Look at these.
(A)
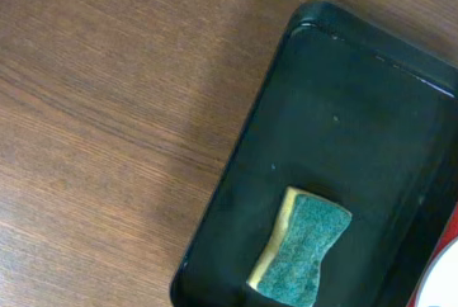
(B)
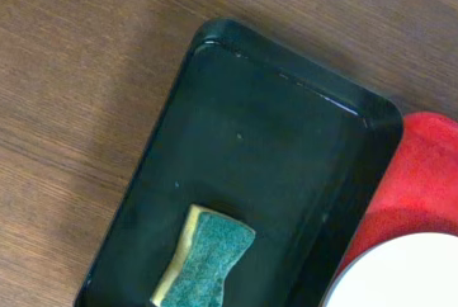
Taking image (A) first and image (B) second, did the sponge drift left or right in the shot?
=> Left.
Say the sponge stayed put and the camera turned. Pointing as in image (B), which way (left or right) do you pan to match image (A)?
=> Left.
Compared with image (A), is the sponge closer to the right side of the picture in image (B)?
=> No.
